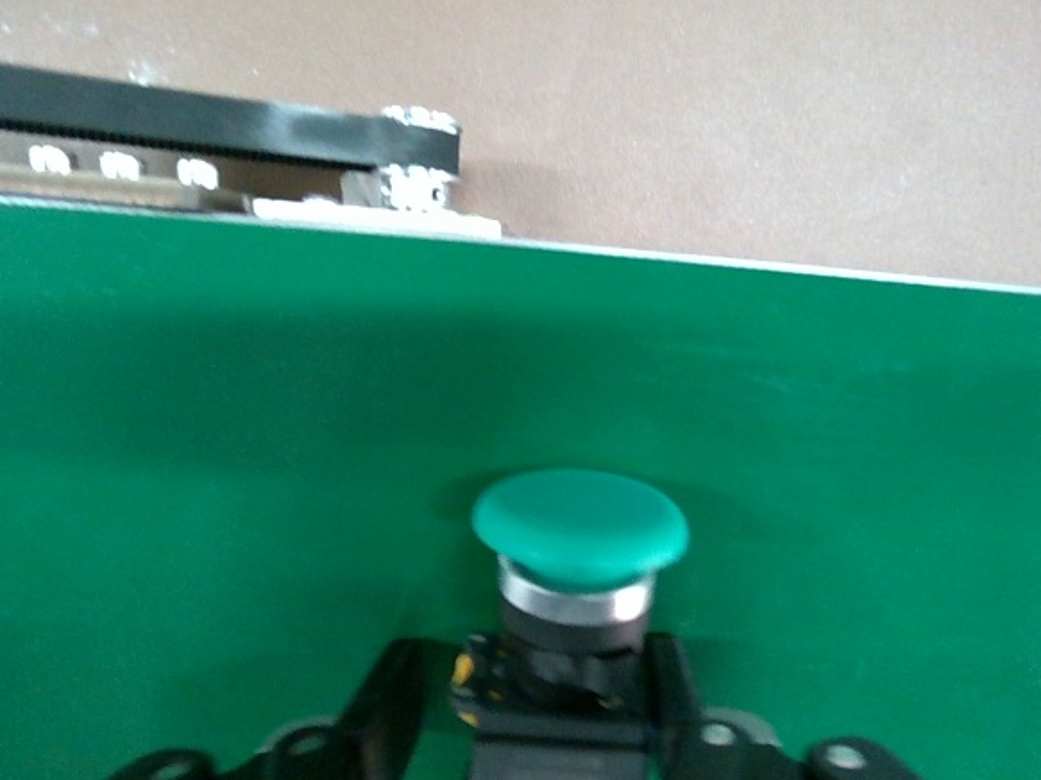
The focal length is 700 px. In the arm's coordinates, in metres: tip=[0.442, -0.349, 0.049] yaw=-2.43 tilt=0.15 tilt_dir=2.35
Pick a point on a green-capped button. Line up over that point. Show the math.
Green-capped button: at (576, 523)
Spot straight below the gripper: (534, 676)
Error right in the picture ≈ 0.010 m
Error up in the picture ≈ 0.051 m
Picture right, in the arm's axes = (cos(yaw), sin(yaw)) = (cos(-2.43), sin(-2.43)) = (-0.757, -0.653)
Picture up, in the arm's axes = (-sin(yaw), cos(yaw)) = (0.653, -0.757)
Move = error right × picture right + error up × picture up = 0.010 × (-0.757, -0.653) + 0.051 × (0.653, -0.757) = (0.026, -0.045) m
Target = tip + move = (0.442, -0.349) + (0.026, -0.045) = (0.468, -0.394) m
Distance to move = √(0.026² + (-0.045)²) = 0.052 m
Lined up before the move (within 0.02 m)? 0.052 ≥ 0.02, so no
